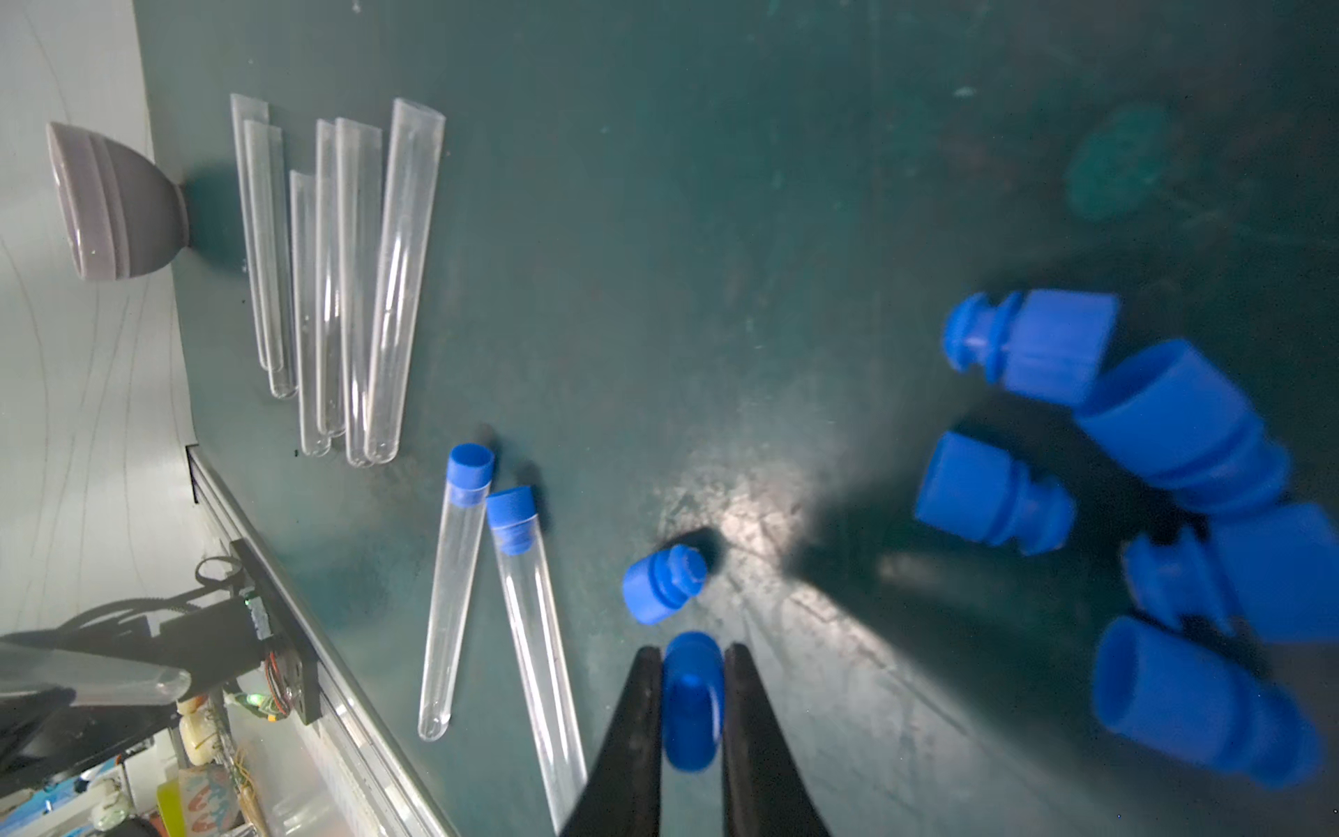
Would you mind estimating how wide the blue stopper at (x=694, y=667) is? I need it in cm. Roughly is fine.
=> 1 centimeter.
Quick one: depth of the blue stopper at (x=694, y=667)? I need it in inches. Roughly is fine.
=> 3 inches.
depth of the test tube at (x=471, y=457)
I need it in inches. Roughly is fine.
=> 7 inches.
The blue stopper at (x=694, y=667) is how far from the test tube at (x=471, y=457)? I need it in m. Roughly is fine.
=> 0.13 meters.
